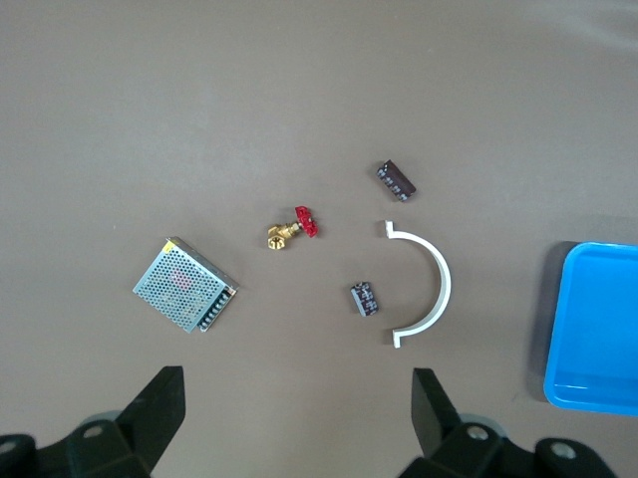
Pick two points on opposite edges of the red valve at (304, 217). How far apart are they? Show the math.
Actual size ≈ 4.8 cm
Opposite edges: (299, 206), (313, 236)
Size in the image = √((313 − 299)² + (236 − 206)²) = 33 px
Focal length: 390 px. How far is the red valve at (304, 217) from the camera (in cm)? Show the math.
Distance from the camera = focal length × actual size / size in the image = 390 × 4.8 / 33 = 56.7 cm
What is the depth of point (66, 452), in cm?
9.9
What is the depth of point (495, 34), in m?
0.572
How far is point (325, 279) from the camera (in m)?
0.615
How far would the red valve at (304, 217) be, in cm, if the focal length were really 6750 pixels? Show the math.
Distance from the camera = focal length × actual size / size in the image = 6750 × 4.8 / 33 = 981.8 cm
